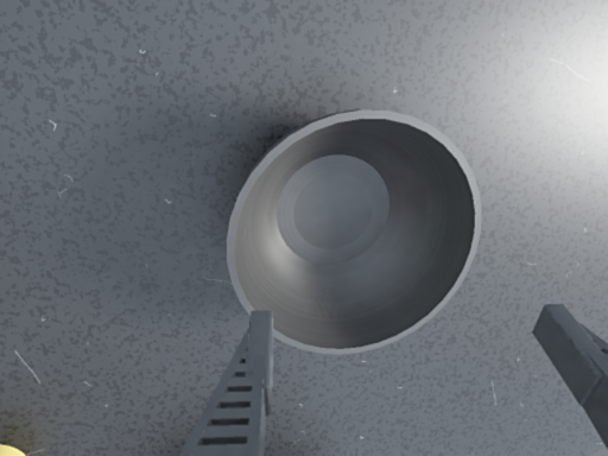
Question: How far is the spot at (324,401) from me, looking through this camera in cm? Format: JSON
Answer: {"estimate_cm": 25.9}

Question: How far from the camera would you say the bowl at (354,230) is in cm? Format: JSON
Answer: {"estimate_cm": 21.3}

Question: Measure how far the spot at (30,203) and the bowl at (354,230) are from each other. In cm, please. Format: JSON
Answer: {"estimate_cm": 15.1}

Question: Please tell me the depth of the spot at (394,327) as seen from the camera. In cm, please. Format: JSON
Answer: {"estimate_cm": 19.4}

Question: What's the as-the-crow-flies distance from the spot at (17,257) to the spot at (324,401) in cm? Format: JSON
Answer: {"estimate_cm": 18.8}

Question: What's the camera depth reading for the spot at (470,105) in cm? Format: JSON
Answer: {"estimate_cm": 20.4}

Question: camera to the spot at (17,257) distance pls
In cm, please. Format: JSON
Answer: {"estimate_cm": 18.9}

